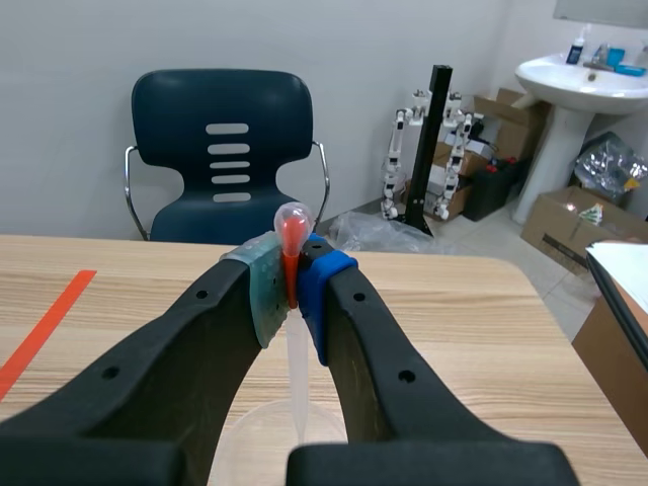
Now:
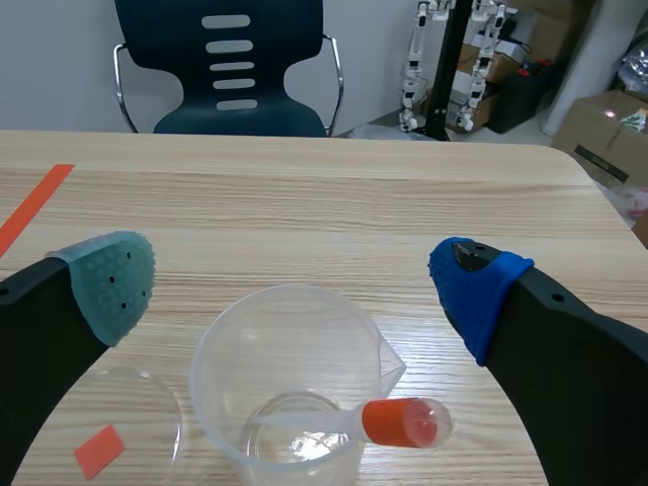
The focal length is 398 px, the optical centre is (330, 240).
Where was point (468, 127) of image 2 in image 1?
[444, 216]
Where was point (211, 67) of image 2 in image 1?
[211, 165]
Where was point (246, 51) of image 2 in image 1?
[243, 153]
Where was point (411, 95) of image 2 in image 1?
[392, 187]
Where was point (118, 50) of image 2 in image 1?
[130, 151]
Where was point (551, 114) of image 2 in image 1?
[519, 205]
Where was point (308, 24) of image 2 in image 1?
[299, 133]
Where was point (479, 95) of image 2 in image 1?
[453, 188]
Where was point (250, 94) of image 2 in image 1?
[245, 188]
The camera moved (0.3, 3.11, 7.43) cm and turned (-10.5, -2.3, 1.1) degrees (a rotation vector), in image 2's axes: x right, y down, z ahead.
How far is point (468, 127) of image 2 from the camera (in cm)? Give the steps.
Same point in image 1: (444, 216)
Lens distortion: small
Corrected for the turn = (444, 216) rotated by (10.5, 2.3, -1.1) degrees = (464, 138)
Parallax in y = 138 - 127 = 11 px
Pixels from centre = 138 - 240 = -102 px
Depth = (focal length * move down - pixels from centre * move ahead) / parallax = (398 * 3.11 - (-102) * 7.43) / 11 = (1237.78 - (-757.86)) / 11 = 1995.64 / 11 = 181.4 cm
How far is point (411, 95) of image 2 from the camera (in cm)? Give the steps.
Same point in image 1: (392, 187)
Lens distortion: small
Corrected for the turn = (392, 187) rotated by (10.5, 2.3, -1.1) degrees = (410, 108)
Parallax in y = 108 - 95 = 13 px
Pixels from centre = 108 - 240 = -132 px
Depth = (focal length * move down - pixels from centre * move ahead) / parallax = (398 * 3.11 - (-132) * 7.43) / 13 = (1237.78 - (-980.76)) / 13 = 2218.54 / 13 = 170.7 cm
